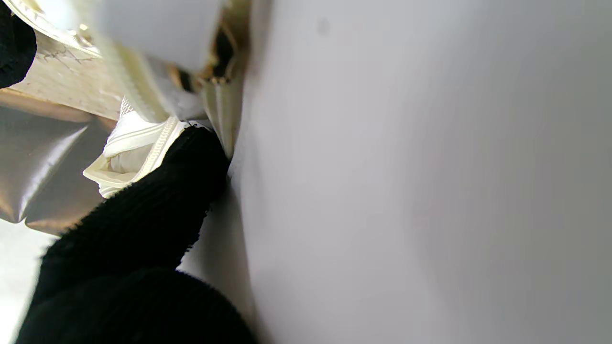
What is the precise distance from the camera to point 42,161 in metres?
0.446

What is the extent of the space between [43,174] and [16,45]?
0.959 feet

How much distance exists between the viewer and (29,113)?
0.482 meters

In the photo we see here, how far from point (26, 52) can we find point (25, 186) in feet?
0.977

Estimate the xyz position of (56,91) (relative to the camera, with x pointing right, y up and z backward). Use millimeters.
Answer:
(-407, 150, -430)

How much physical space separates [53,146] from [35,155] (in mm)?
31

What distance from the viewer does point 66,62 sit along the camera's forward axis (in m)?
0.313

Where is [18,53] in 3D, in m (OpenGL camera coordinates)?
(-0.260, 0.117, -0.236)

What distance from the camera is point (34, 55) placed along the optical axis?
0.251 metres

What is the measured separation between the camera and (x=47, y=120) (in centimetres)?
48.0

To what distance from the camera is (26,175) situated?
43.3cm

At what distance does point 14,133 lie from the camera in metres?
0.462

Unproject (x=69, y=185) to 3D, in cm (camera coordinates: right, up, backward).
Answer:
(-38.7, -0.9, -43.5)

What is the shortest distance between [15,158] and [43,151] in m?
0.044

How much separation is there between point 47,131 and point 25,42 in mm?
314

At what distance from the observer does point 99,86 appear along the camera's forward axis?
35.5cm

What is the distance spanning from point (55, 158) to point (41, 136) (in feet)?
0.192

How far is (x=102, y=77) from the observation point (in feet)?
1.061
